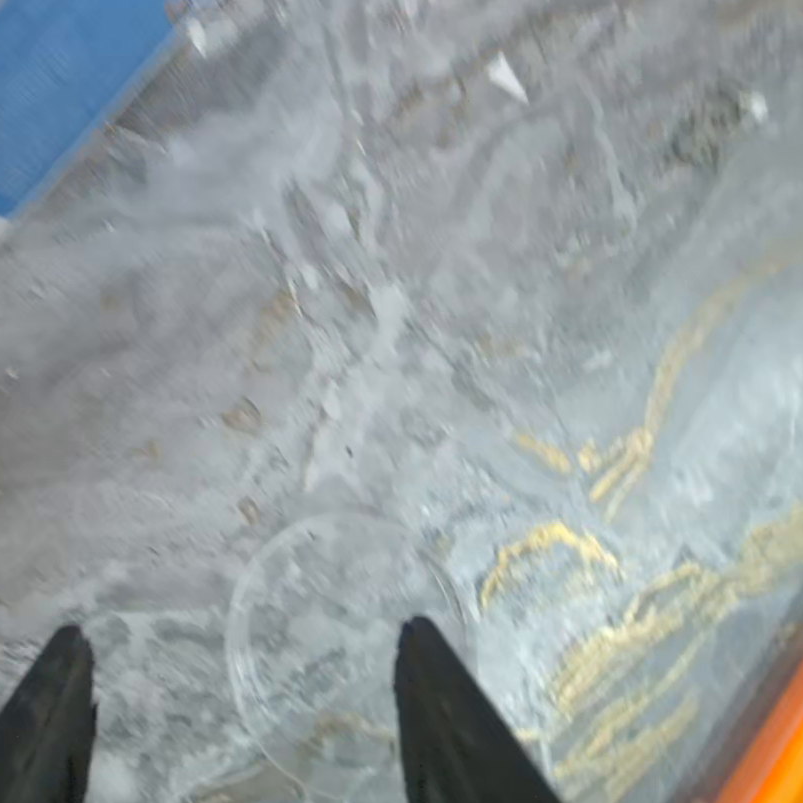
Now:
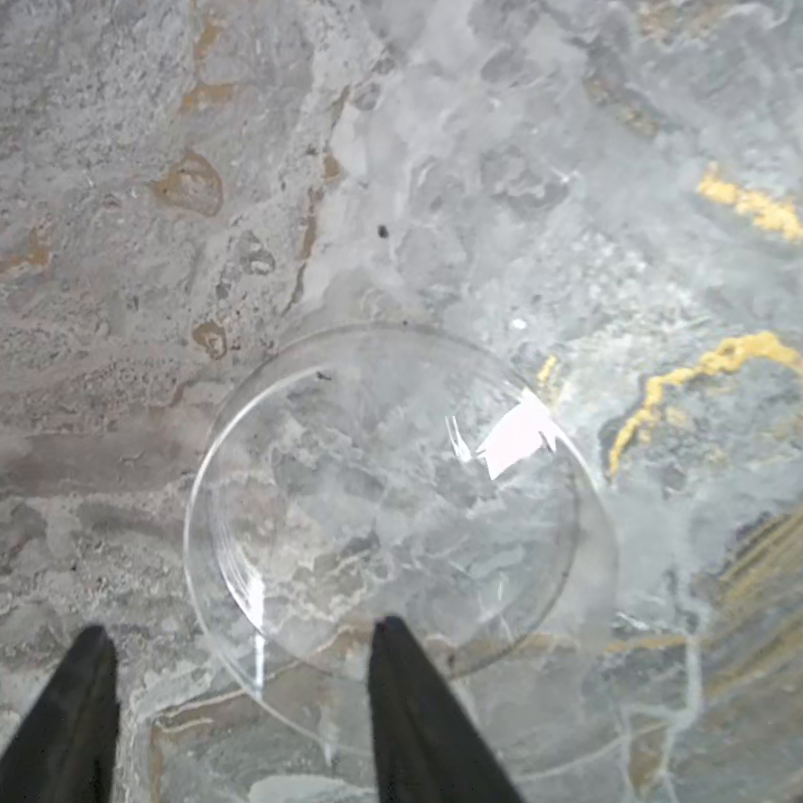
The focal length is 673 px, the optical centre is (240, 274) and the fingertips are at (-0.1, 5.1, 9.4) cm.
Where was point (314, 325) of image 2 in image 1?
[310, 504]
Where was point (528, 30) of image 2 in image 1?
[423, 352]
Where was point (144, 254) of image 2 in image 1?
[214, 455]
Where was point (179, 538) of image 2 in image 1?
[218, 646]
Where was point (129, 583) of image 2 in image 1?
[180, 681]
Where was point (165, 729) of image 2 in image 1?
out of view
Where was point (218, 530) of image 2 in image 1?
[244, 641]
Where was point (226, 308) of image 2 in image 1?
[258, 490]
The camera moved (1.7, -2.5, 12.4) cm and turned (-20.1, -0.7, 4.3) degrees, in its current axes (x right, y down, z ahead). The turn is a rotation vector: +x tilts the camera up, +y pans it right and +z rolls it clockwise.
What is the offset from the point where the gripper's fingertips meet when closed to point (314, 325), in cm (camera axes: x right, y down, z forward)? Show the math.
Match in image 1: (310, 504)
Lens distortion: small, but non-square pixels can throw off triangulation
Depth ≈ 15.3 cm
Right of the camera = (x − centre x) × depth / focal length = (314 − 240) × 15.3 / 673 = 1.7 cm
Down from the camera = (y − centre y) × depth / focal length = (325 − 274) × 15.3 / 673 = 1.2 cm
From the fingertips = (right, down, depth) − fingertips = (1.7, 1.2, 15.3) − (-0.1, 5.1, 9.4) = (1.8, -3.9, 5.9) cm
If I closed now, would that point be between the fingertips? no
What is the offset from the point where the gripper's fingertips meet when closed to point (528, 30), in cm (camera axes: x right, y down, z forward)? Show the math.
Match in image 1: (423, 352)
Lens distortion: small
Corrected for the turn = (423, 352) rotated by (20.1, 0.7, -4.3) degrees = (433, 98)
Parallax in x = 433 − 528 = -95 px
Pixels from centre = 433 − 240 = 193 px
Depth = (focal length × move right − pixels from centre × move ahead) / parallax = (673 × 1.7 − 193 × 12.4) / (-95) = (1144.1 − 2393.2) / (-95) = -1249.1 / (-95) = 13.1 cm
Right of the camera ≈ 5.7 cm
Down from the camera ≈ -4.5 cm
From the fingertips = (right, down, depth) − fingertips = (5.7, -4.5, 13.1) − (-0.1, 5.1, 9.4) = (5.8, -9.6, 3.7) cm
If I closed now, would that point be between the fingertips? no
